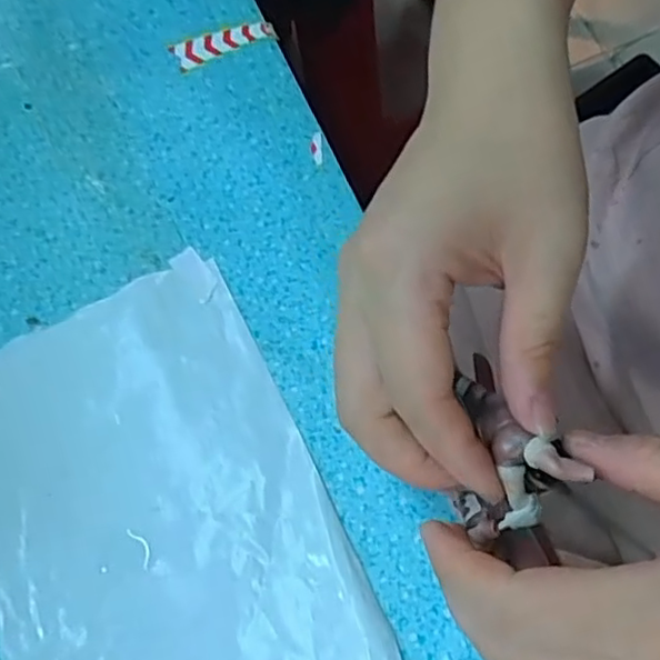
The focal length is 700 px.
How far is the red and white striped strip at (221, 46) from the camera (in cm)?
31.8
